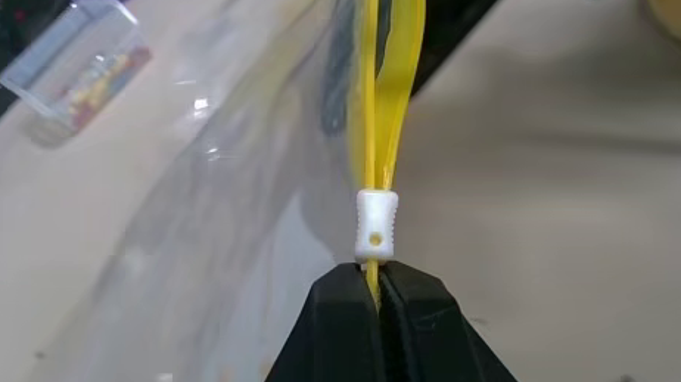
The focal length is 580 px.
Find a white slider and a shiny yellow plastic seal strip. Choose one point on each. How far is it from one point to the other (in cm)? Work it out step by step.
White slider: at (378, 205), depth ≈ 9.8 cm
Shiny yellow plastic seal strip: at (381, 98), depth ≈ 11.2 cm
Offset across the image ≈ 2.1 cm
Depth offset = 11.2 − 9.8 = 1.4 cm
Distance = √(offset across the image² + depth offset²) = √(2.1² + 1.4²) = 2.5 cm
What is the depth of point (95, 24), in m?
0.468
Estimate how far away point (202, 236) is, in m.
0.234
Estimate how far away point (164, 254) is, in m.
0.248
